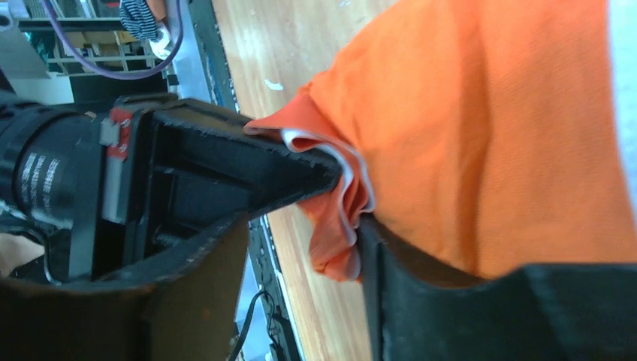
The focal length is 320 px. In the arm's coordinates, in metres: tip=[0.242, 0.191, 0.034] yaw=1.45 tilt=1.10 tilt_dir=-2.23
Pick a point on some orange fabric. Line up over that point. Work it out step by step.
Orange fabric: pixel (463, 92)
Spot straight below the gripper: (316, 213)
Error right in the picture ~ 0.058 m
Error up in the picture ~ 0.061 m
Picture right, in the arm's axes = (cos(yaw), sin(yaw)) = (cos(1.45), sin(1.45)) = (0.121, 0.993)
Picture up, in the arm's axes = (-sin(yaw), cos(yaw)) = (-0.993, 0.121)
Move = error right * picture right + error up * picture up = 0.058 * (0.121, 0.993) + 0.061 * (-0.993, 0.121) = (-0.054, 0.065) m
Goal = tip + move = (0.242, 0.191) + (-0.054, 0.065) = (0.188, 0.256) m
Length of the move = sqrt((-0.054)**2 + 0.065**2) = 0.085 m
Lined up to begin with (within 0.02 m)? 0.085 >= 0.02, so no
